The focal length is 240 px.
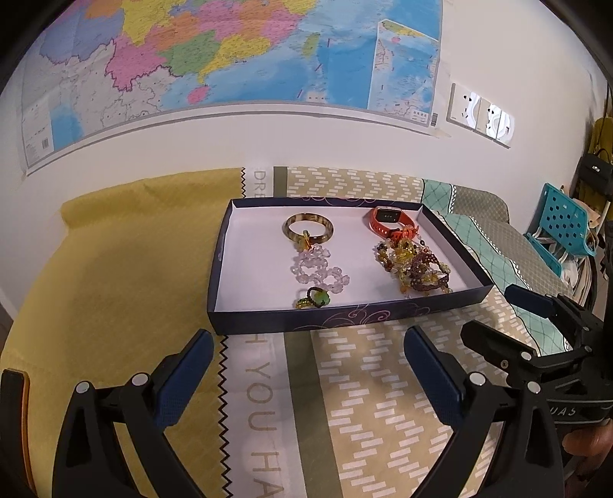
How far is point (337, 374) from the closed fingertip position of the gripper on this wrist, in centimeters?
6.5

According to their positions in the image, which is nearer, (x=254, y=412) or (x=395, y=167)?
(x=254, y=412)

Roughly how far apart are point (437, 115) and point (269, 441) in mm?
540

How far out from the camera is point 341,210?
33.0 centimetres

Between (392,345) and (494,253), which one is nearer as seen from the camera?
(392,345)

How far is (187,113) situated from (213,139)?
6.8 centimetres

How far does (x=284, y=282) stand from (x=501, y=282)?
310 millimetres

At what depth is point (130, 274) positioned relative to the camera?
21.8cm

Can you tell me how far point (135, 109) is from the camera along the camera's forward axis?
0.247 meters

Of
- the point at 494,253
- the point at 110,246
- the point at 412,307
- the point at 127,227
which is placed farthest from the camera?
the point at 494,253

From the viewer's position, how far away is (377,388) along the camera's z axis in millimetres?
157

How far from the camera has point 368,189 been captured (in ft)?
1.317

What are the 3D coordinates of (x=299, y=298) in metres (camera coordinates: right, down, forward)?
(-0.008, 0.031, 0.217)

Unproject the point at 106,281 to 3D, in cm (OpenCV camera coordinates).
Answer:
(-23.7, 2.0, 20.3)

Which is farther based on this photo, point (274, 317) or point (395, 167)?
point (395, 167)

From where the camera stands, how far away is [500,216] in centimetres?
45.8

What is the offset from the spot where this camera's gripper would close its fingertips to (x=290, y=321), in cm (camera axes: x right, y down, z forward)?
(-1.2, 0.9, 4.9)

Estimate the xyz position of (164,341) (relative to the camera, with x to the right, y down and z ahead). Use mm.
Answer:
(-122, 65, 167)

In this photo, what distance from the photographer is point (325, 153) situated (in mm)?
372

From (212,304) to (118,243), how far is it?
0.731 ft

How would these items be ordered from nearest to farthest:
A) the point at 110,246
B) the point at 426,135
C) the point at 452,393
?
1. the point at 452,393
2. the point at 110,246
3. the point at 426,135

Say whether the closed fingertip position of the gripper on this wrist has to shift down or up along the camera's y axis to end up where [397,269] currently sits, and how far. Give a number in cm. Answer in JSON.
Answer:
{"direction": "up", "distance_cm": 3.0}

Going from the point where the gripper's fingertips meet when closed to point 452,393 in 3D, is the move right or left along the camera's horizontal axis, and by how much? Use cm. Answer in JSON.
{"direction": "right", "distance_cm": 5.0}

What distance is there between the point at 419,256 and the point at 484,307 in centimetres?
10.9

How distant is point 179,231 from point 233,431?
0.856 feet

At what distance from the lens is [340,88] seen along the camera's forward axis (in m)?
0.299

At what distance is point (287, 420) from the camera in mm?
135
